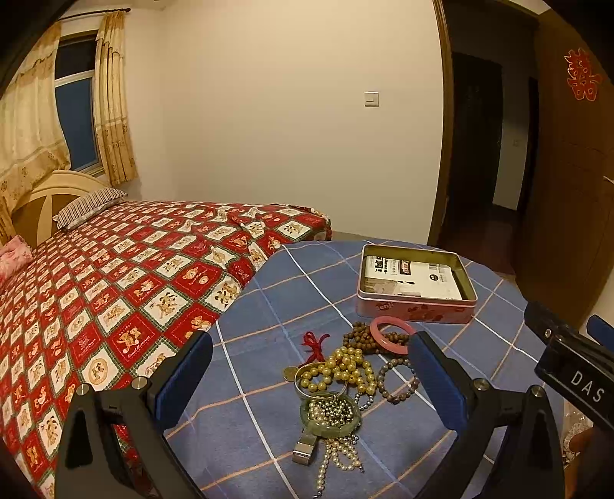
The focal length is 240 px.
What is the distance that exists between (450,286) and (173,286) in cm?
54.5

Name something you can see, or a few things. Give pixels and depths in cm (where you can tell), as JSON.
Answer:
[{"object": "red patterned cover", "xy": [115, 292], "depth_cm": 40.7}, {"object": "yellow pearl string", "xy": [345, 370]}, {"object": "blue checked tablecloth", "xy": [269, 299], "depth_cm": 38.7}, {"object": "green jade ring", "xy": [330, 417]}, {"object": "red cord", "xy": [316, 344]}, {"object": "grey bead bracelet", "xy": [397, 380]}]

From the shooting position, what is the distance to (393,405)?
22.7 cm

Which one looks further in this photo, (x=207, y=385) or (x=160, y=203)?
(x=160, y=203)

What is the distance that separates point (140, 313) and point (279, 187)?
148.8 cm

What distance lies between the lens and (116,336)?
0.300m

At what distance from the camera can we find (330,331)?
1.097ft

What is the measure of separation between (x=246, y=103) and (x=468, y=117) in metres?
2.498

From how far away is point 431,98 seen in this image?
0.979 metres

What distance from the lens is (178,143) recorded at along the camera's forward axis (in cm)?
176.6

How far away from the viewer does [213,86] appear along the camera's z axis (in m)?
1.366

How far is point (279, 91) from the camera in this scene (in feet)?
4.174

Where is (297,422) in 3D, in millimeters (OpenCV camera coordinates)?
(-13, 173, 217)

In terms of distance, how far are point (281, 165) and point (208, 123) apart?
778mm

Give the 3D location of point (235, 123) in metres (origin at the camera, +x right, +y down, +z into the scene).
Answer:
(-0.560, -1.071, 1.500)

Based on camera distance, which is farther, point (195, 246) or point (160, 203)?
point (160, 203)

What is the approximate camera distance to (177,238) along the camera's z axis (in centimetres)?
64.1

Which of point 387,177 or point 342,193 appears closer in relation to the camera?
point 387,177
